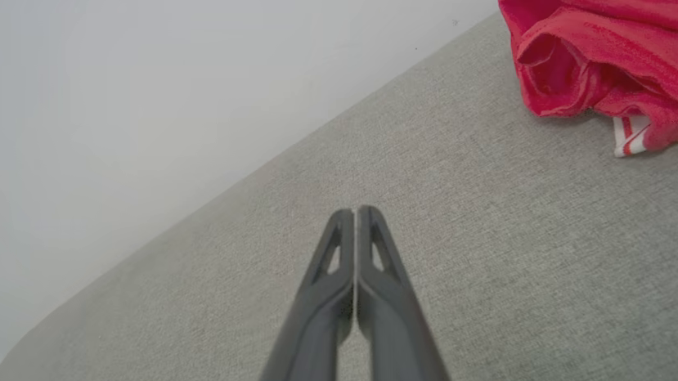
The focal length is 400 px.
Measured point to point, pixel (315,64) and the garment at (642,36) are 18.1 inches apart.
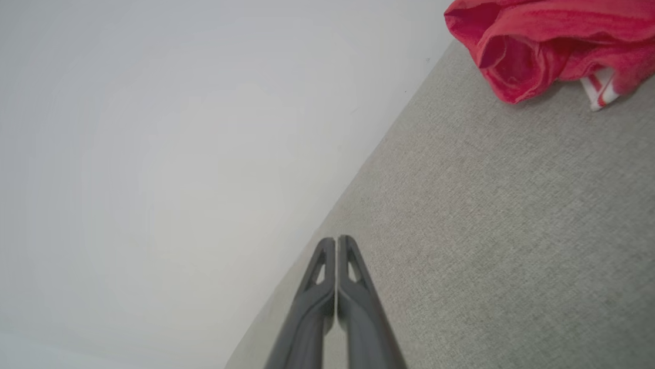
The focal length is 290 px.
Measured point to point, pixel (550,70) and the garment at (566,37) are 0.7 inches apart.
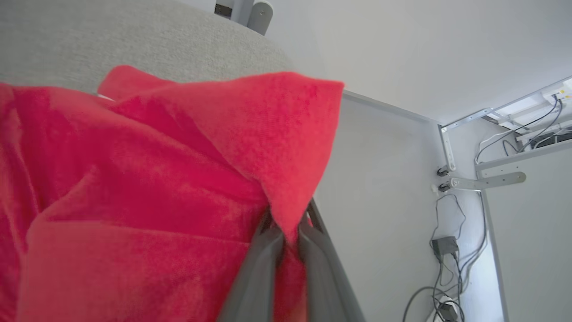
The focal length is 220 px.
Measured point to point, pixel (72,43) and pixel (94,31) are 1.0 inches apart.
